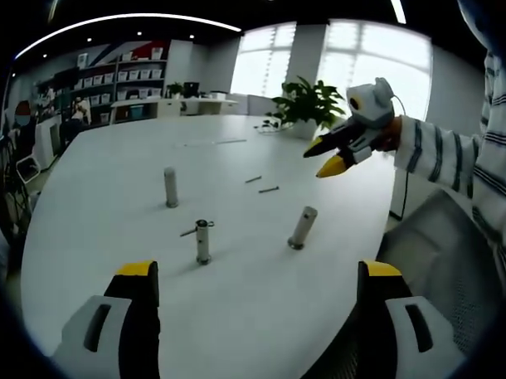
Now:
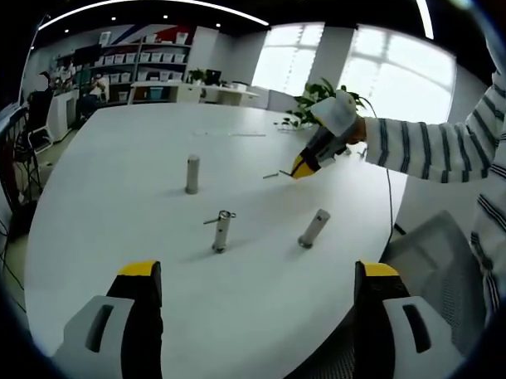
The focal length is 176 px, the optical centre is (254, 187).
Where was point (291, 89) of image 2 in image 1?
[270, 92]
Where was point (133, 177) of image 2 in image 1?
[115, 196]
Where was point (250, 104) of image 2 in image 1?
[230, 111]
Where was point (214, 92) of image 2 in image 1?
[194, 104]
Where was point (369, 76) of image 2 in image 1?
[345, 69]
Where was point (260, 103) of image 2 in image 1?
[240, 109]
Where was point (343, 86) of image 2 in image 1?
[319, 81]
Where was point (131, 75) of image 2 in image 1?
[111, 96]
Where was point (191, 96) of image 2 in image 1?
[171, 111]
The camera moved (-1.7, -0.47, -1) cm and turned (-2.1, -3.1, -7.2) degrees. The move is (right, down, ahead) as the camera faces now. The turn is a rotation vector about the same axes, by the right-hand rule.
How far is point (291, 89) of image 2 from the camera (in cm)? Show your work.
In image 1: (270, 92)
Lens distortion: too large to triangulate
Depth by eye ≈ 304.1 cm
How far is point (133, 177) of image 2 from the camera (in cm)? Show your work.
In image 1: (115, 196)
Lens distortion: too large to triangulate
Depth by eye ≈ 28.0 cm
